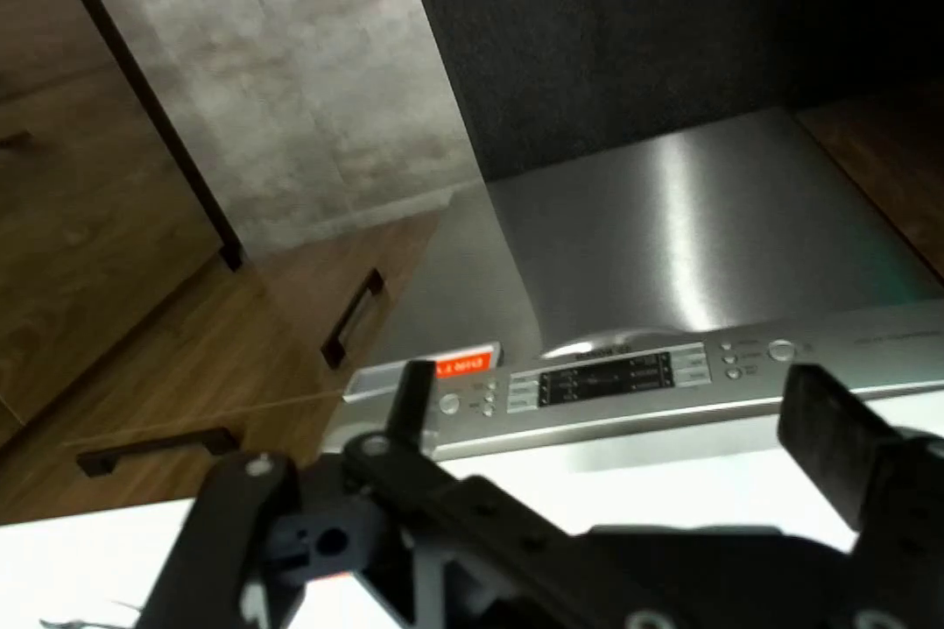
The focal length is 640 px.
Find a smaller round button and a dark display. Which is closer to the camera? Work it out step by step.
Smaller round button: pixel (449, 401), depth: about 62.3 cm
Dark display: pixel (640, 373), depth: about 56.5 cm
Comparison: 56.5 < 62.3
Answer: dark display
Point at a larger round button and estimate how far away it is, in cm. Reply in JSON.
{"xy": [780, 349], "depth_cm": 53.4}
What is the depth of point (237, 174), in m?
1.41
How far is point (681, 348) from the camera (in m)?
0.57
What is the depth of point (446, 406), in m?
0.62
